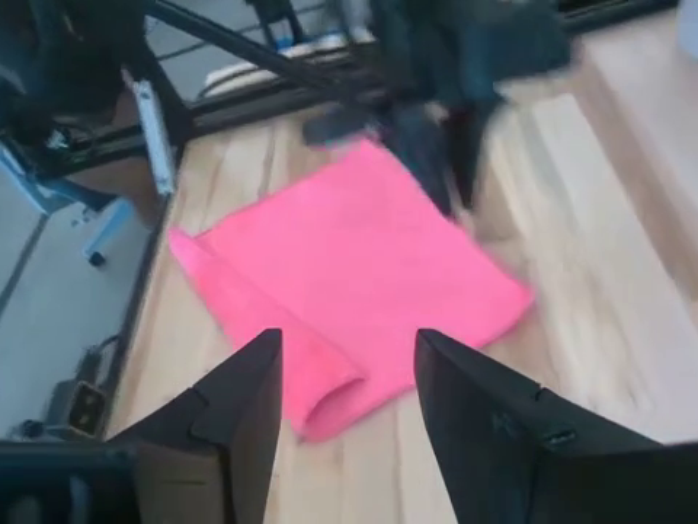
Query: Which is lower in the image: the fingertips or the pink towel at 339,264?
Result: the fingertips
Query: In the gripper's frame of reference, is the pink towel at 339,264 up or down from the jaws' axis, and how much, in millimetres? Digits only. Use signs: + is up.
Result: -110
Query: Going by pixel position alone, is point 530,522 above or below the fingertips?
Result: below
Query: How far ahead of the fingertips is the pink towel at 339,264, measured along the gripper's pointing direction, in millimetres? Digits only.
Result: 349
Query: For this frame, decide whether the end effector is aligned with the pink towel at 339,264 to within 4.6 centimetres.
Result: no
